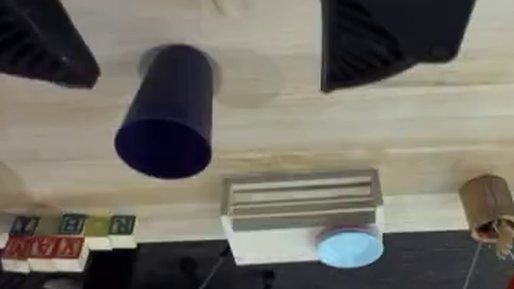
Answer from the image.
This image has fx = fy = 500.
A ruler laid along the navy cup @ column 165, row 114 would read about 11.6 cm.
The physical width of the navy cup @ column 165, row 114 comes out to 6.3 cm.
